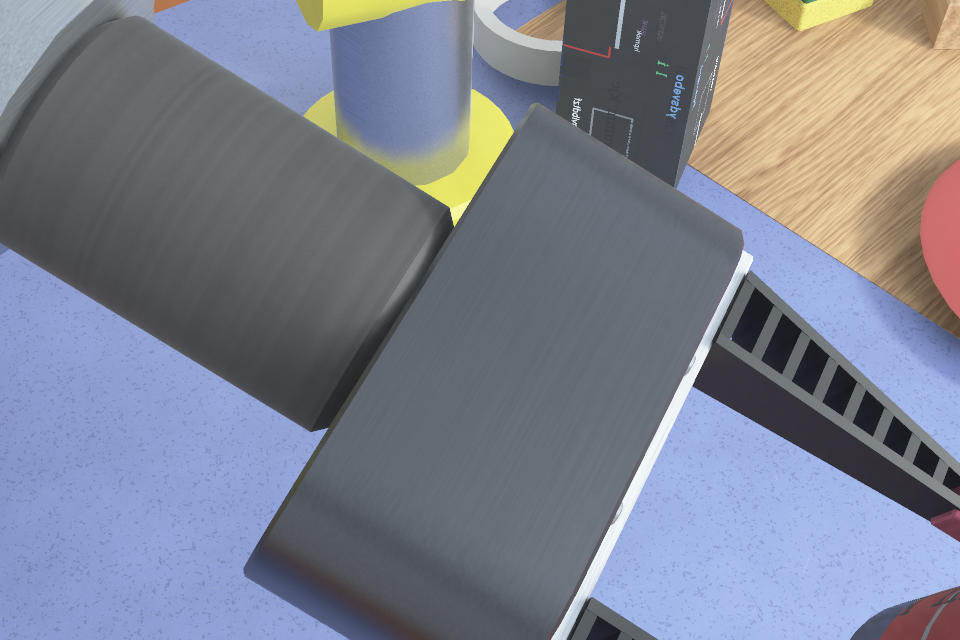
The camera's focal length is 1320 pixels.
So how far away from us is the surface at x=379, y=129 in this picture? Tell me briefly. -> Somewhere near 59.9 cm.
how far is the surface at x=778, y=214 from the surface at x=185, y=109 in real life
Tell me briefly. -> 47.5 cm or so.
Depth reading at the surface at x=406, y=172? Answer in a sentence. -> The depth is 61.7 cm.
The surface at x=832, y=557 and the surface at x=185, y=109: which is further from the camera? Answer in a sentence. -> The surface at x=832, y=557 lies farther out.
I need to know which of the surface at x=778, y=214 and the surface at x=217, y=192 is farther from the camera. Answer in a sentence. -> The surface at x=778, y=214 is further away.
